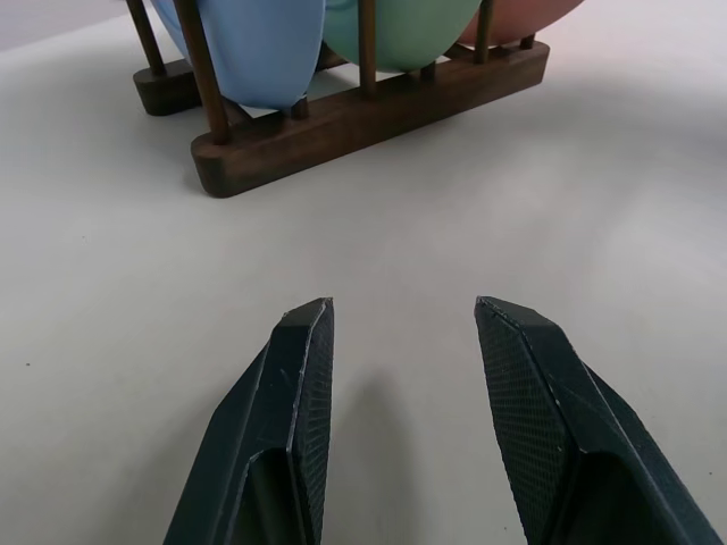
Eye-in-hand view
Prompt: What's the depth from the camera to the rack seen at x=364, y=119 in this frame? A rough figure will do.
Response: 22cm

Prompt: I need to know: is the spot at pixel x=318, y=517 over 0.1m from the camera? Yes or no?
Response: No

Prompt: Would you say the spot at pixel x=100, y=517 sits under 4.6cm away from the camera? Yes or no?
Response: No

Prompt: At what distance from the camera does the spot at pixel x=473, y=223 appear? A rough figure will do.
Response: 19cm

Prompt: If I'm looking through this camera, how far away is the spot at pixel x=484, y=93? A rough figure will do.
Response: 26cm

